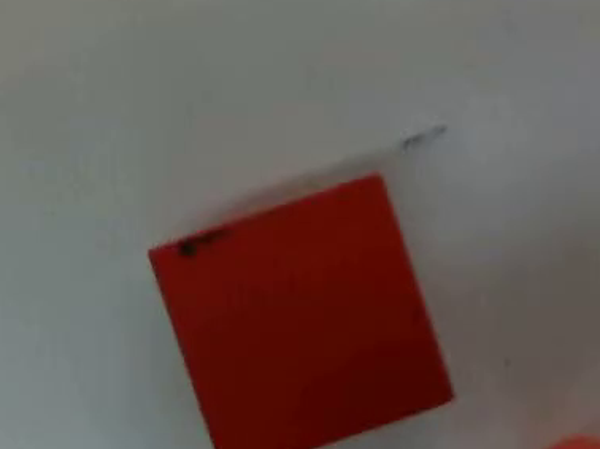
Q: How much jaw opening does the cube require?
[a] 4.9 cm [b] 7.2 cm [c] 10.4 cm
A: [a]
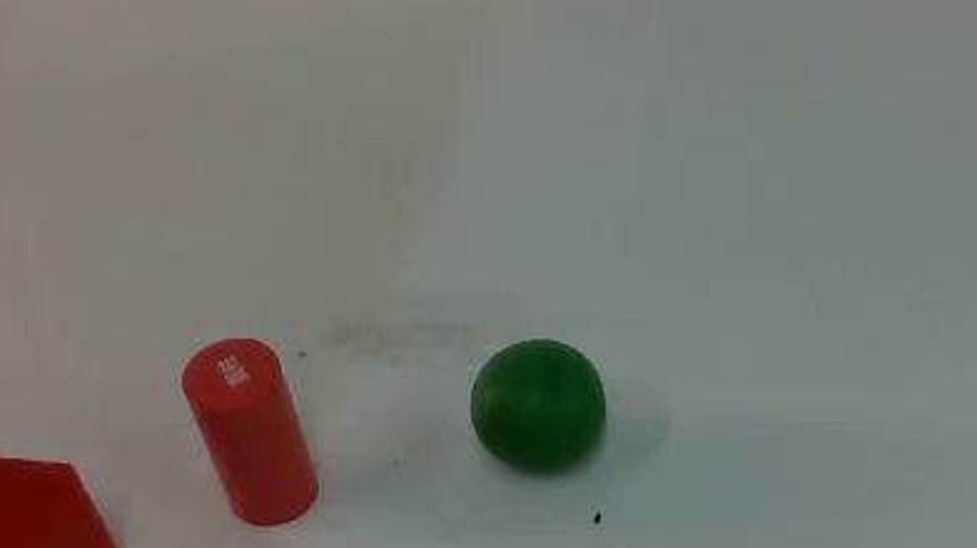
Q: How much jaw opening does the ball require?
[a] 4.4 cm [b] 1.4 cm [c] 2.0 cm [d] 3.0 cm
A: [a]
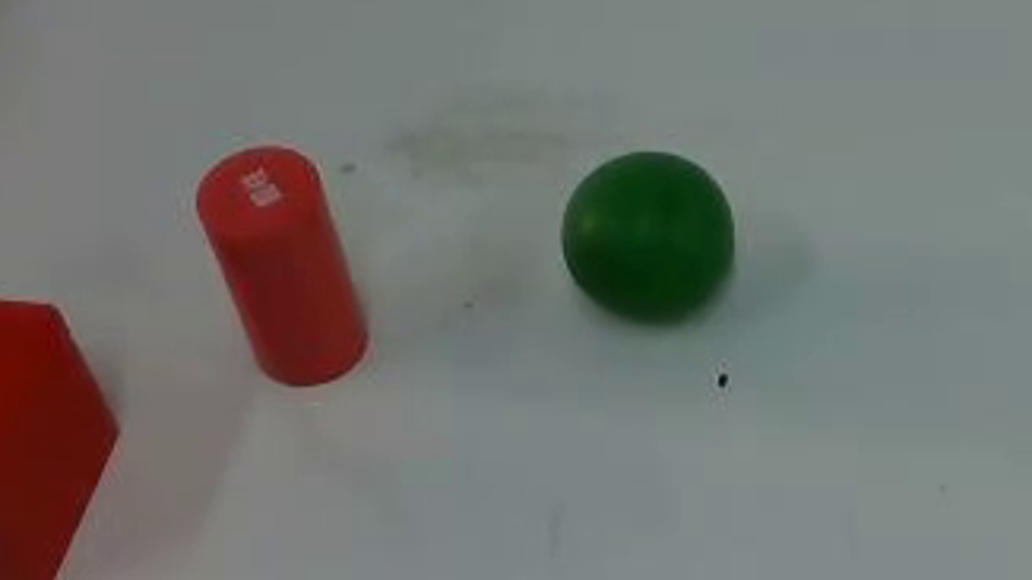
Q: How much jaw opening does the red cylinder require?
[a] 1.7 cm [b] 2.8 cm
A: [b]
